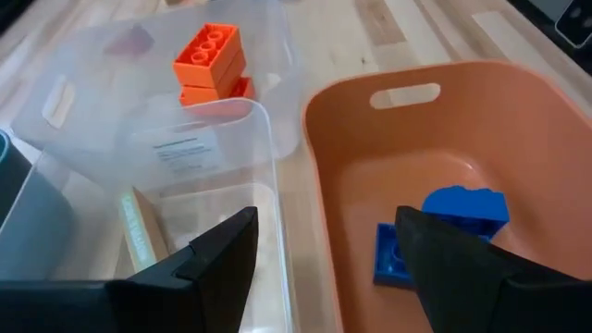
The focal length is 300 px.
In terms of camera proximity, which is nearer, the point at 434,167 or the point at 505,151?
the point at 505,151

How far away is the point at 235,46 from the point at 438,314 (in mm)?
252

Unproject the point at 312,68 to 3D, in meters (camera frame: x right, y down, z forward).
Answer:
(0.014, -0.110, 0.326)

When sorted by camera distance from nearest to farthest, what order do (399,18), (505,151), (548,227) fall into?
1. (548,227)
2. (505,151)
3. (399,18)

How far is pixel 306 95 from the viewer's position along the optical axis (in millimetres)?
302

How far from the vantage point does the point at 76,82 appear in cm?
36.1

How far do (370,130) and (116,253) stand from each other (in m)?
0.207

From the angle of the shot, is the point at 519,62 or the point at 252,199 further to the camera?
the point at 519,62

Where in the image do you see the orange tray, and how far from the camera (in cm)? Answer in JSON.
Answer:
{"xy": [481, 147], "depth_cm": 21.4}

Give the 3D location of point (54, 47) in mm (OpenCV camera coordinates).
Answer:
(-347, -173, 420)

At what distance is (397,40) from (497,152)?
19.4cm

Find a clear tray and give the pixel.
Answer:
[213,139]

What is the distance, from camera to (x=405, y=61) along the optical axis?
317 mm

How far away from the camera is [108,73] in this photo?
14.40 inches

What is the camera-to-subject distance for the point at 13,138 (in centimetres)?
31.0

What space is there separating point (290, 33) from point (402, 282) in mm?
313

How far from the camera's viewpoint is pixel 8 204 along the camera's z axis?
18.3 cm

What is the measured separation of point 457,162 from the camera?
22.8cm

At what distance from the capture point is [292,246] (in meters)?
0.208
